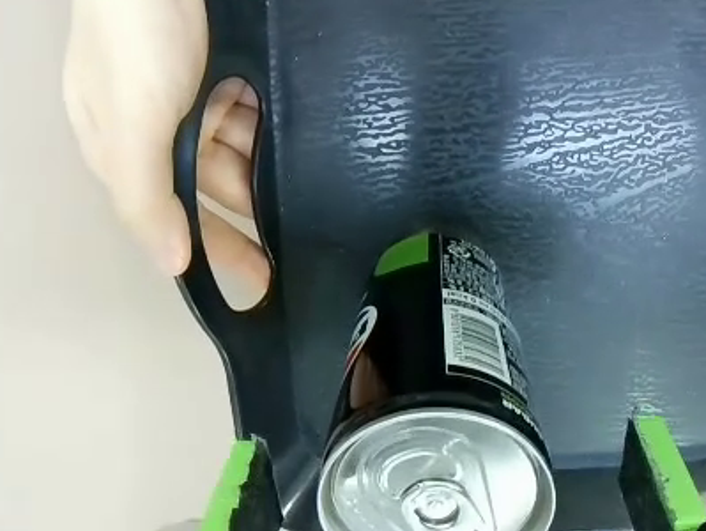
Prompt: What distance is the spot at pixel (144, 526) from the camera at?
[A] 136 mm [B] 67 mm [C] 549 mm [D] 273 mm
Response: C

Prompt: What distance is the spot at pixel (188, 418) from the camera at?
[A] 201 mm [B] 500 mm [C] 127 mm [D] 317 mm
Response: B

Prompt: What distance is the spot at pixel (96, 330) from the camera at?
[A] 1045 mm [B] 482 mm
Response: B

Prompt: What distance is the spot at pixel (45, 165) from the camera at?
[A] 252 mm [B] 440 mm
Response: B

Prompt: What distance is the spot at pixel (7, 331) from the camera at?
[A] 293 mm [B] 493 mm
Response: B

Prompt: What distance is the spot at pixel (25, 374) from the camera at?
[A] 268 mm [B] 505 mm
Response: B

